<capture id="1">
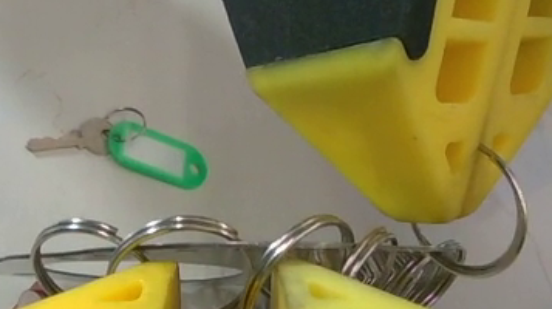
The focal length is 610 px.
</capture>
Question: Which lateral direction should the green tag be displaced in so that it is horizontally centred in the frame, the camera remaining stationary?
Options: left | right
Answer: right

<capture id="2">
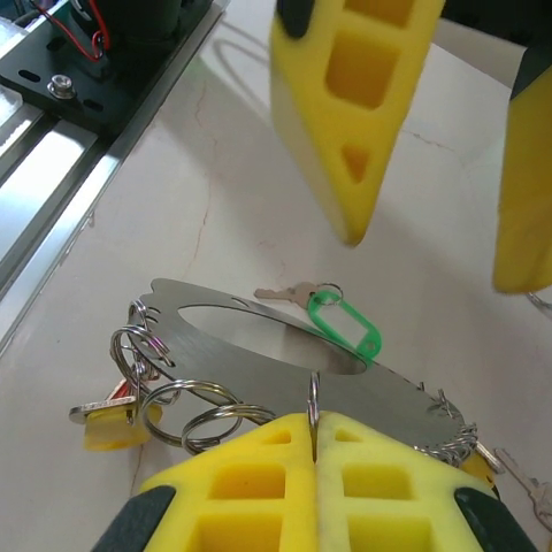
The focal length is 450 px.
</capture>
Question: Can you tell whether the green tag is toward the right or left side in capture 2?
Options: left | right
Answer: right

